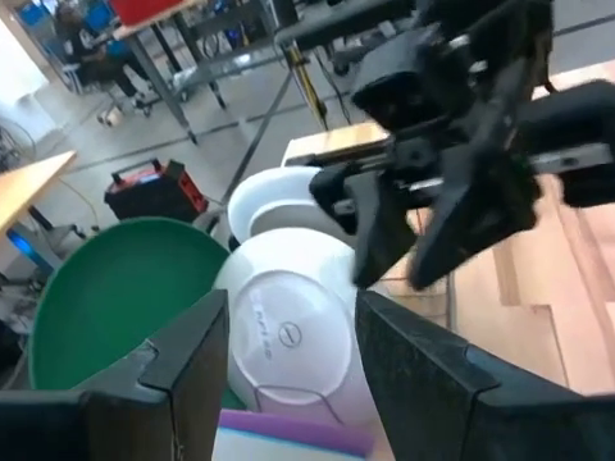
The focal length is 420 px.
Getting the white plate at (291, 309) to the green plate at (119, 301) means moving it which way on screen, right or left?
a: left
b: right
a
In which vertical direction within the image would the gripper move away from the white plate at (291, 309)?
a: up
b: down
a
